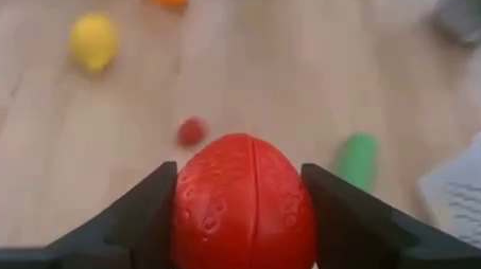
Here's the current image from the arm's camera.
For a two-finger grasp, how wide is the red berry at (x=193, y=127) (millimetres)? Number only.
Answer:
25
Identify whichever of the red berry at (x=193, y=127) and the red strawberry at (x=243, y=234) lies farther from the camera.
Answer:
red berry
